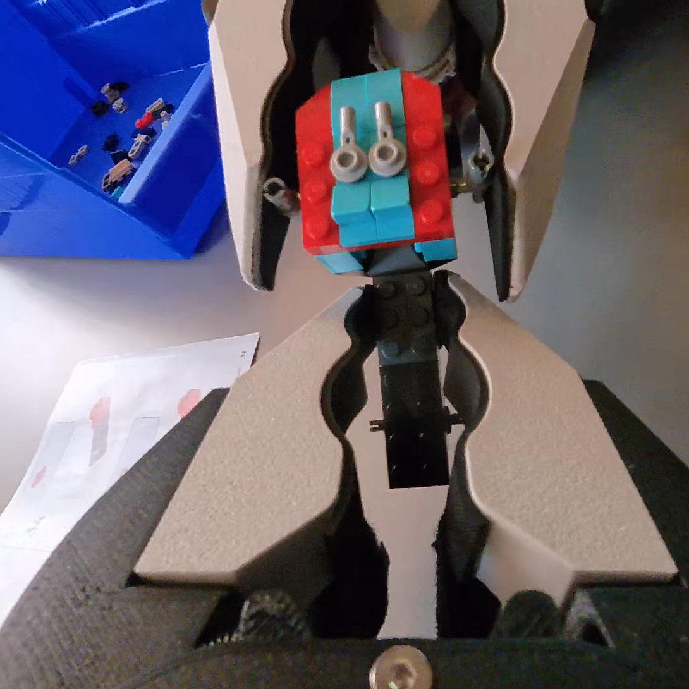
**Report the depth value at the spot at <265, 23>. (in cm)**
12

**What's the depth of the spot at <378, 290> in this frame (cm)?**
13

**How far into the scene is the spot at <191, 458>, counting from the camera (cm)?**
8

